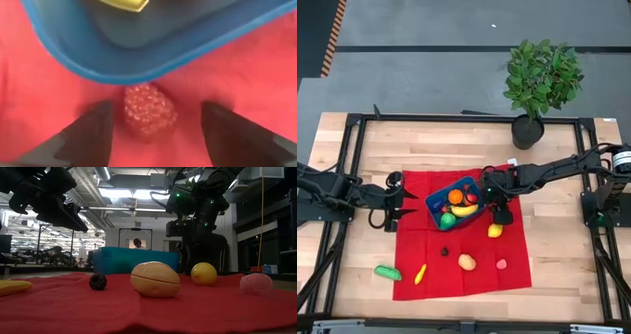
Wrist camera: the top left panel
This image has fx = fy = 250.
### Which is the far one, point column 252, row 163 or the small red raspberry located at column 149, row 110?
The small red raspberry located at column 149, row 110

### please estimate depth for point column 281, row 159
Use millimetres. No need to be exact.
Around 64 mm

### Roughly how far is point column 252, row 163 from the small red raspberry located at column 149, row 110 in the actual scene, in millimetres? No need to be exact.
Around 50 mm

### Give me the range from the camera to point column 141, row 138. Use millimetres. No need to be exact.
Around 116 mm

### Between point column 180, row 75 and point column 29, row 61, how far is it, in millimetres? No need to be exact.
Around 71 mm

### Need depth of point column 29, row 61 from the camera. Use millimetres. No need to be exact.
Around 110 mm

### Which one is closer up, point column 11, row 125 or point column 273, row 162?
Point column 273, row 162

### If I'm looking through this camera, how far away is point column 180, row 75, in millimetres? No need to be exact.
Around 118 mm

